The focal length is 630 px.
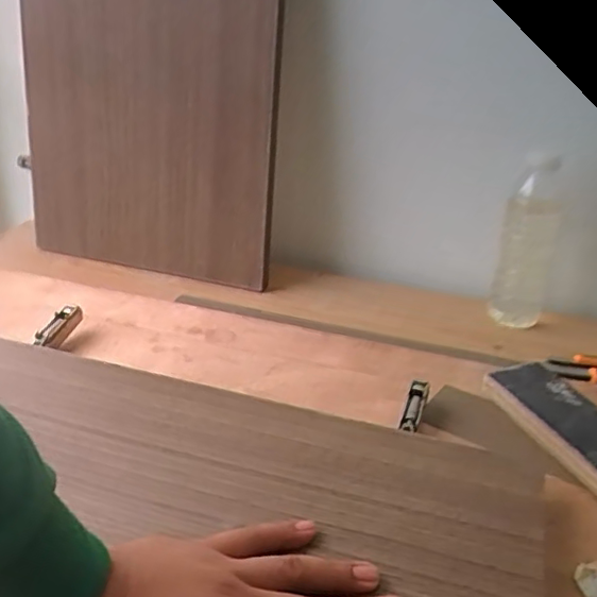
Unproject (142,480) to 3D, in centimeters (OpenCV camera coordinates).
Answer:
(-10.4, 12.2, 42.1)

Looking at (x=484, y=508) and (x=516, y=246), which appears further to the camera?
(x=516, y=246)

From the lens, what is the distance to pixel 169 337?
622 mm

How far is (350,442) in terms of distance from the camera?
454 mm

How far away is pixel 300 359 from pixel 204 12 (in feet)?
1.25

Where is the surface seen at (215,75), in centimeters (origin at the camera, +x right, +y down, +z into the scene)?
(-9.1, -24.2, 68.3)

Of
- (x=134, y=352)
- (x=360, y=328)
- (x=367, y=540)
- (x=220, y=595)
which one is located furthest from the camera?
(x=360, y=328)

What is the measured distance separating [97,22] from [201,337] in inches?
14.42

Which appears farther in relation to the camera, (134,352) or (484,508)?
(134,352)

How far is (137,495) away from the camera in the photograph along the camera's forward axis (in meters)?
0.41

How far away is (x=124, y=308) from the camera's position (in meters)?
0.67

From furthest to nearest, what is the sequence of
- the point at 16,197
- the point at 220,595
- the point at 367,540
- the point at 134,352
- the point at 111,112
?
1. the point at 16,197
2. the point at 111,112
3. the point at 134,352
4. the point at 367,540
5. the point at 220,595

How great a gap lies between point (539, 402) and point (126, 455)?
328 millimetres

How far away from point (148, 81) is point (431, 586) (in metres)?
0.59

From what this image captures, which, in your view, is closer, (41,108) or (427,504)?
(427,504)

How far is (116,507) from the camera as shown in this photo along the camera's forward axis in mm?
400

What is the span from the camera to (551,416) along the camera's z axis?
503mm

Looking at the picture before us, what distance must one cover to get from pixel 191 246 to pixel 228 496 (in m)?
0.42

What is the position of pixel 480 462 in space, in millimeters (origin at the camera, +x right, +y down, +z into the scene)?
(126, 114, 437)

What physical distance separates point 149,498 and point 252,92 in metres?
0.43

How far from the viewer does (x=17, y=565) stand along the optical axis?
10.66 inches

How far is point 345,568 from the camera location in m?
0.35

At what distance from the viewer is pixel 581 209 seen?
62.6 cm
